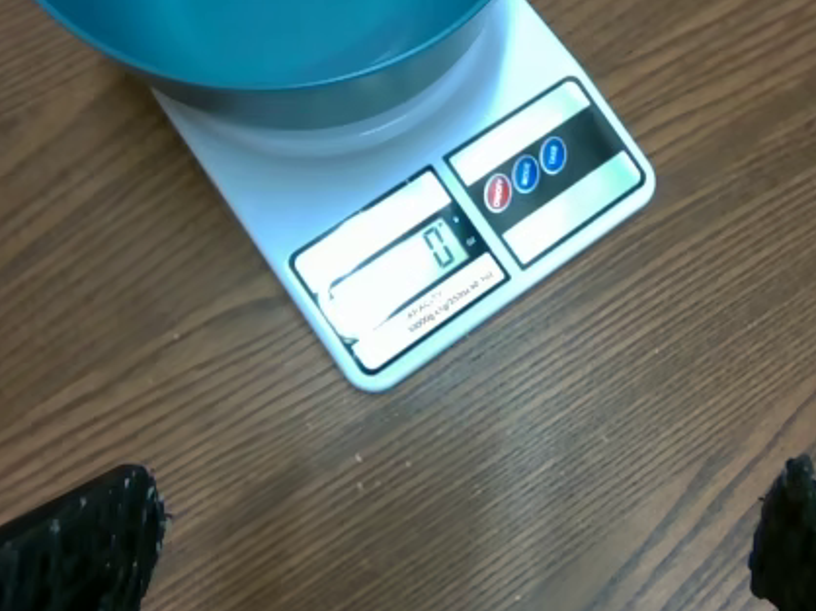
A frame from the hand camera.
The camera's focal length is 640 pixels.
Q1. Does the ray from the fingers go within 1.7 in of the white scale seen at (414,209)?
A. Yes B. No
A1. A. Yes

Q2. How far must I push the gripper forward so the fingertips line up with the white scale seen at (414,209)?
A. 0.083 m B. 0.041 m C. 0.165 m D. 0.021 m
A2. C. 0.165 m

